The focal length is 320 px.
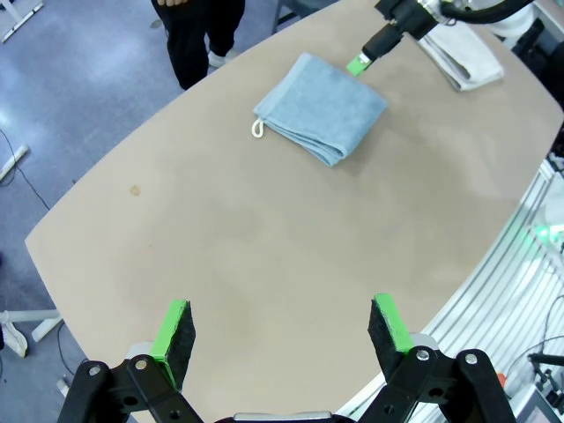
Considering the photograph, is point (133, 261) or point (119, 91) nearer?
point (133, 261)

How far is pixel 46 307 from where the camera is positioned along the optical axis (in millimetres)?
1287

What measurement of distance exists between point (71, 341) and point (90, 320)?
3.729 ft

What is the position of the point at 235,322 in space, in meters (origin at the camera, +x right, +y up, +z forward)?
(-0.069, -0.161, 0.471)

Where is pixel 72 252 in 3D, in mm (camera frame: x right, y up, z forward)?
(-373, -63, 487)

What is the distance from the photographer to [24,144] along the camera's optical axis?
4.801 feet

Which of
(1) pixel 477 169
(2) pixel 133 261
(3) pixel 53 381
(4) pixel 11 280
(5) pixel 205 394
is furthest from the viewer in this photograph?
(4) pixel 11 280

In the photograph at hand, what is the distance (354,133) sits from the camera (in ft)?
1.780

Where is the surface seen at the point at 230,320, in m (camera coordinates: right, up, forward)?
(-0.077, -0.159, 0.472)

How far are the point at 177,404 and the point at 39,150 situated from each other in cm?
203.1

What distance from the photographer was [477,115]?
565 millimetres

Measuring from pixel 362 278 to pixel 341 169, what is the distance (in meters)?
0.183

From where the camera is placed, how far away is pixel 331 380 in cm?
45.2

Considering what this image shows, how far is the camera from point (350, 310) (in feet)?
1.568

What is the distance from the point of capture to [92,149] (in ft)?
4.845

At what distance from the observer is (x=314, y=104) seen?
555mm

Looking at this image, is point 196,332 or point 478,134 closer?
point 196,332

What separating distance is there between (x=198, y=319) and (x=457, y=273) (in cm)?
44.0

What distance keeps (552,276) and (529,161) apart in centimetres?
35.0

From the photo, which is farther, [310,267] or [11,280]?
[11,280]

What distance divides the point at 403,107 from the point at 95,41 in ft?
6.808

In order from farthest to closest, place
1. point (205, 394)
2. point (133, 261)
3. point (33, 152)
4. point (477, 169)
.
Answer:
point (33, 152) > point (477, 169) > point (133, 261) > point (205, 394)

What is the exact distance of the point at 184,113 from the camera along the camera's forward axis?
0.548m
